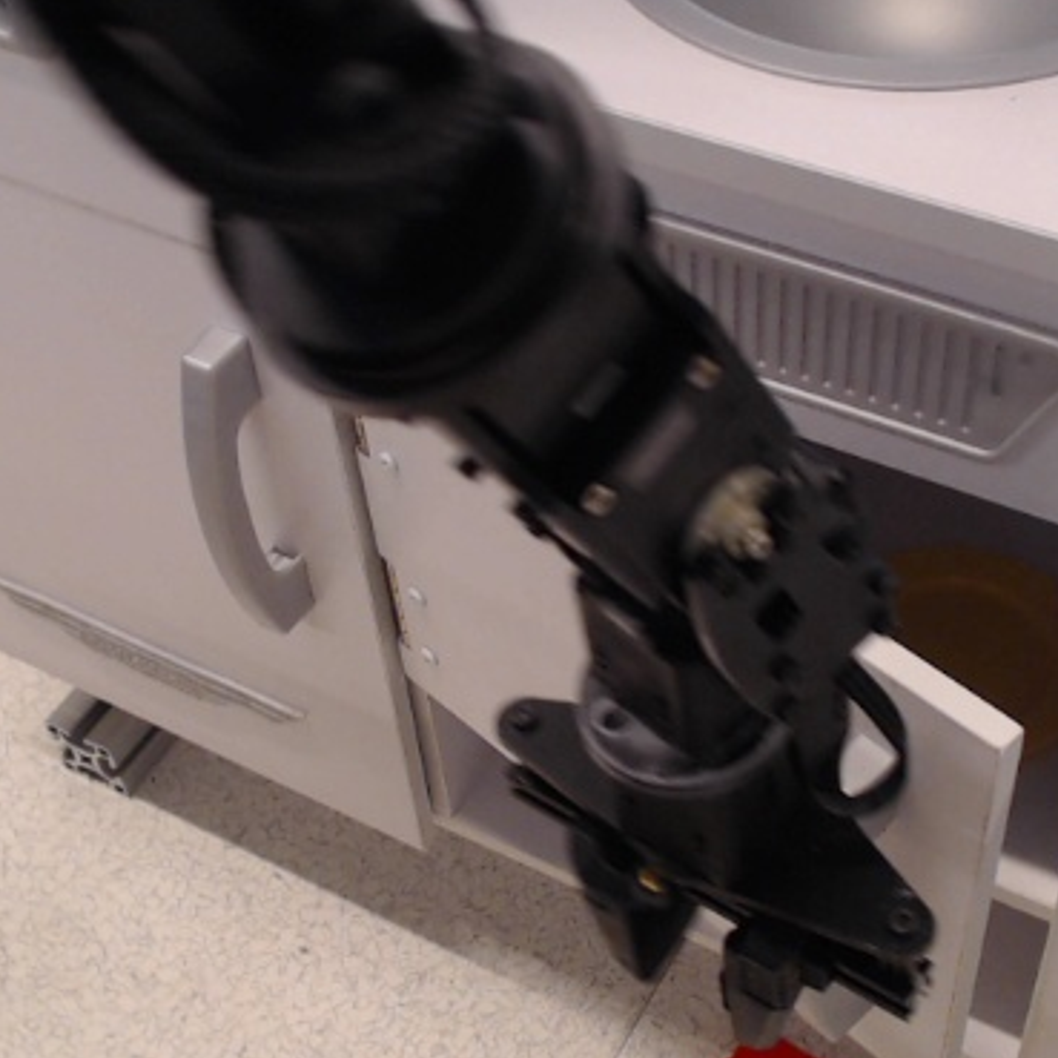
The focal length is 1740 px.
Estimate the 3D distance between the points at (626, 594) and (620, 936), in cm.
13.0
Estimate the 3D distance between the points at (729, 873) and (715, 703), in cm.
5.6
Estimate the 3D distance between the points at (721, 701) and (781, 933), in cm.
7.5
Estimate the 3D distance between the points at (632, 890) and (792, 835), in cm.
4.6
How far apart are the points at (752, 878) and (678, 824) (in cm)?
2.0
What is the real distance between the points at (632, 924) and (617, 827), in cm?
4.0
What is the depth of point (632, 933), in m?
0.385
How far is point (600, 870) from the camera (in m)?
0.366
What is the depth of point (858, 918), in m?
0.333
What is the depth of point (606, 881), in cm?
36.9
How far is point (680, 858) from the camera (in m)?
0.344
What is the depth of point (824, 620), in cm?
28.9
